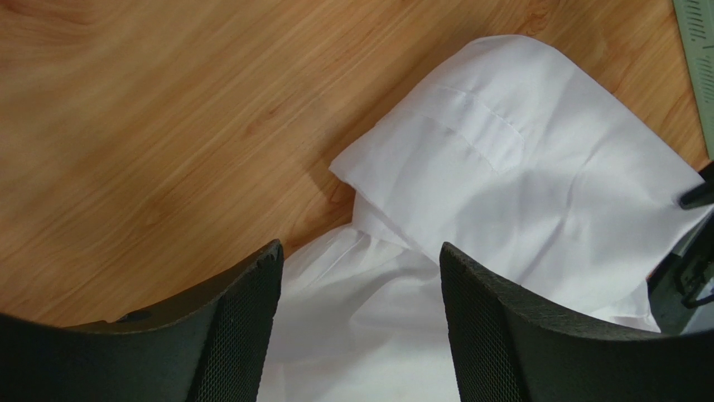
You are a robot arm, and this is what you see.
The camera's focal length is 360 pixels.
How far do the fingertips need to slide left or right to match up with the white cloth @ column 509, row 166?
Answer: 8.9 centimeters right or so.
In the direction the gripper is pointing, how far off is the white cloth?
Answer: Something like 7.8 centimeters.
